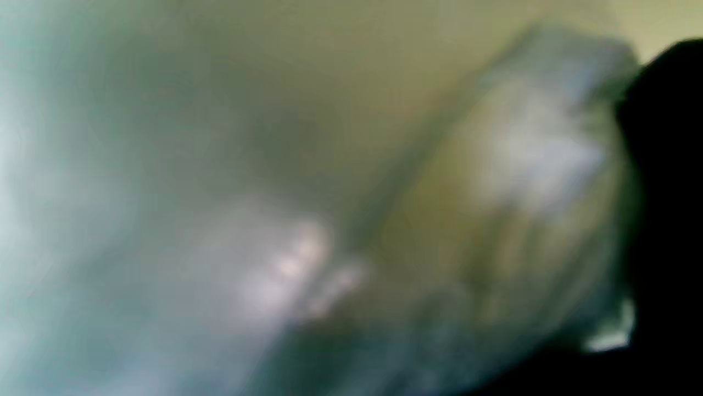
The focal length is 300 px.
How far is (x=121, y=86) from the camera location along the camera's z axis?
0.08 metres

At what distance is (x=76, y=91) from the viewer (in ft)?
0.25
